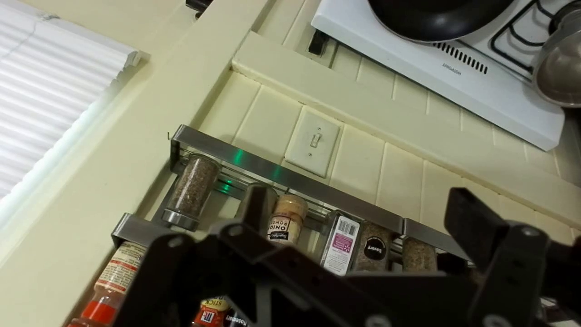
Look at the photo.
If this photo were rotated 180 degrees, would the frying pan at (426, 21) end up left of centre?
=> yes
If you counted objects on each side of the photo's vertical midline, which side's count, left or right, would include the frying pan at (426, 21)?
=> right
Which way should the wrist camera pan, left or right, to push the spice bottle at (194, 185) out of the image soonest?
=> right
